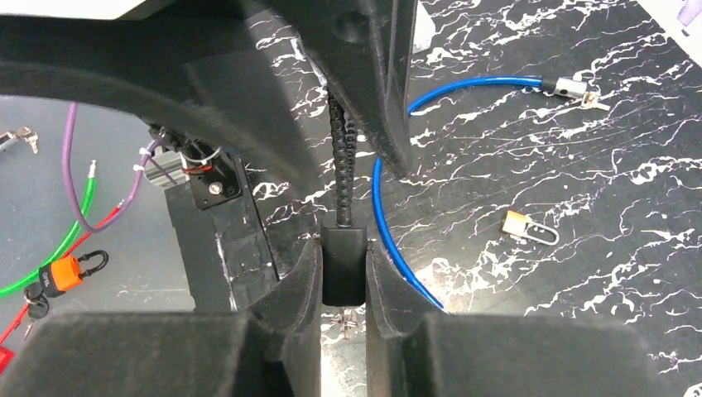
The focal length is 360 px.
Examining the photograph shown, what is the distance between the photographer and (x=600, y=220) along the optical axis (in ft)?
1.563

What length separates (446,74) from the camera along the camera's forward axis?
574mm

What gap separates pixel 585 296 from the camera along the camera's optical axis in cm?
44.6

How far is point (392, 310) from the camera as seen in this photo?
78 mm

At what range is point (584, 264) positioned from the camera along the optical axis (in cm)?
45.9

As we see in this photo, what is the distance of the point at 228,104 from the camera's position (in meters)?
0.120

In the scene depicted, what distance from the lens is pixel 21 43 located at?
74 mm

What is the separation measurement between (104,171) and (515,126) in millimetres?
639

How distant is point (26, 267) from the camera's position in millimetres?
517

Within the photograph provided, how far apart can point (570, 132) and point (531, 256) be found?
202 mm

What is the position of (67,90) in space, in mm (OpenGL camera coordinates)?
(-70, 28, -88)

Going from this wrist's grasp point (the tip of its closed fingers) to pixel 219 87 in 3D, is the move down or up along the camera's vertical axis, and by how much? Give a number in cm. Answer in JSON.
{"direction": "up", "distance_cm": 5.7}

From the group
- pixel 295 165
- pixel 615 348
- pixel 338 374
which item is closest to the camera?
pixel 615 348

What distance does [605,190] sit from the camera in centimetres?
49.0

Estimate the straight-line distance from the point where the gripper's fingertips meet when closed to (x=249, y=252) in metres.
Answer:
0.382

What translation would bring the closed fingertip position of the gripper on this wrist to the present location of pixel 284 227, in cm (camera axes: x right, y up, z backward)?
(-9.3, -1.7, -35.9)

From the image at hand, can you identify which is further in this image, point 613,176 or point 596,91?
point 596,91

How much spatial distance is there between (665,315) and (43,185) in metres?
0.896

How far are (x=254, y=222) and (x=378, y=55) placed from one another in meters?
0.454

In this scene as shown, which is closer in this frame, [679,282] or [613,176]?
[679,282]

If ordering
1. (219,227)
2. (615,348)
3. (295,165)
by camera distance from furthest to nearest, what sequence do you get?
(219,227), (295,165), (615,348)

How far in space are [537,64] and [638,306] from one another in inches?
14.83

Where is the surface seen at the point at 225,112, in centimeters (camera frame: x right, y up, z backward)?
(-4.2, 3.0, -11.8)

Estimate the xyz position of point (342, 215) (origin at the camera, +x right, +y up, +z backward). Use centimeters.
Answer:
(-0.3, -0.5, -13.4)

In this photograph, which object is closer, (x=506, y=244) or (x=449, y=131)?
(x=506, y=244)

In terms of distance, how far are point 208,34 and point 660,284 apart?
0.565m

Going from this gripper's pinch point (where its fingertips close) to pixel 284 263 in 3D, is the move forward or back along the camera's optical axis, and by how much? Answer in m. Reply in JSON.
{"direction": "forward", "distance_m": 0.342}
